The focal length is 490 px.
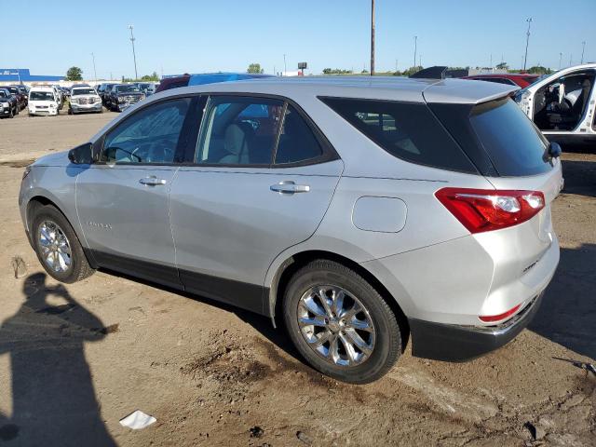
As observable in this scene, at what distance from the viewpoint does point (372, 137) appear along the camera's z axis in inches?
111

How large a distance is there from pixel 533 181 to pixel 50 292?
410cm

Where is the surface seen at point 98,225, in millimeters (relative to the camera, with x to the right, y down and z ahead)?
(-1674, 20, 4141)

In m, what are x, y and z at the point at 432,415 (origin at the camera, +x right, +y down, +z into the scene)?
(0.77, 1.10, 2.82)

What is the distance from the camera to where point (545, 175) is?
2770 mm

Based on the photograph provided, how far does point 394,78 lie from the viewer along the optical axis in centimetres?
344

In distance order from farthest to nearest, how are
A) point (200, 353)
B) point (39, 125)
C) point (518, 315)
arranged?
point (39, 125) > point (200, 353) > point (518, 315)

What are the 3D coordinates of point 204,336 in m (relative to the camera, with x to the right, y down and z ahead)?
(-0.71, 0.86, 3.75)

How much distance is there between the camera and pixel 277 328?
3.87 meters

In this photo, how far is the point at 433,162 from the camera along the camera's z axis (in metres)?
2.62

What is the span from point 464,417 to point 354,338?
75 cm

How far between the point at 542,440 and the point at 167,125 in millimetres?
3257

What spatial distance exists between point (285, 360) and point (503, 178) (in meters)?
1.86

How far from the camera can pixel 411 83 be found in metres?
3.10

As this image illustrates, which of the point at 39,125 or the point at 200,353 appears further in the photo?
the point at 39,125

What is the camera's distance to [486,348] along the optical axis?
266 cm

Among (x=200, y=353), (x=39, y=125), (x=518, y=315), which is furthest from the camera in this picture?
(x=39, y=125)

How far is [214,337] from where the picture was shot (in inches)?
147

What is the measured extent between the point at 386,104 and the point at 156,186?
5.83ft

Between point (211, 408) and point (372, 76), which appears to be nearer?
point (211, 408)

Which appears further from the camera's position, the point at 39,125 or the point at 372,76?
the point at 39,125

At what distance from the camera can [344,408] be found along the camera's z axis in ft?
9.50

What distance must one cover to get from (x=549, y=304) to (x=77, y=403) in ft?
11.8
